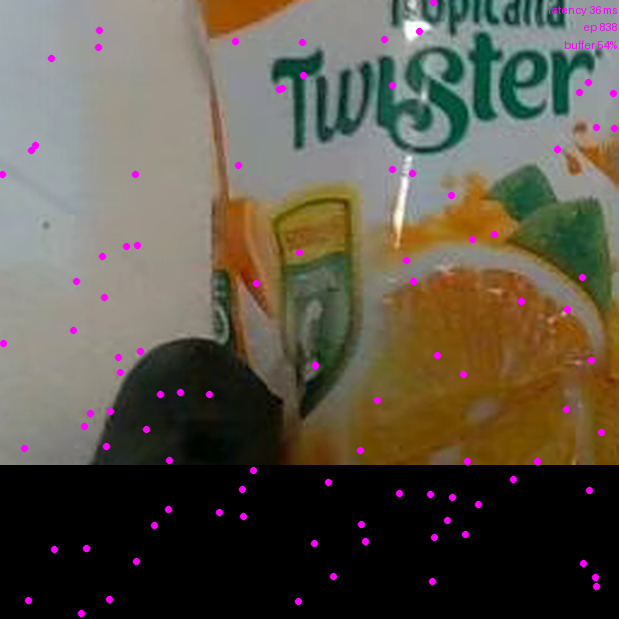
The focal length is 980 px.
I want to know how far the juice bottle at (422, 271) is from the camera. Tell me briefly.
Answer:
Around 86 mm.
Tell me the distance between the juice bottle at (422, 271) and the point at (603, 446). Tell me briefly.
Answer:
They're about 22 mm apart.
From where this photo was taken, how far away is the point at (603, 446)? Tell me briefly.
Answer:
The depth is 84 mm.
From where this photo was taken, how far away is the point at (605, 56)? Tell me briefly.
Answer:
Roughly 92 mm.
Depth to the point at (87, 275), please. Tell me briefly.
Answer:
The point at (87, 275) sits about 129 mm away.
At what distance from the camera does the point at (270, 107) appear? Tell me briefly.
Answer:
Maybe 93 mm.
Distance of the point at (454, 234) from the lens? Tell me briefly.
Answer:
That's 86 mm.
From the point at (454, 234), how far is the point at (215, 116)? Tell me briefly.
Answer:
Approximately 29 mm.
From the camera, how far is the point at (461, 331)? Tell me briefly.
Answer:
Maybe 84 mm.
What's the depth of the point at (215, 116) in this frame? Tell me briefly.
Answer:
Around 100 mm.
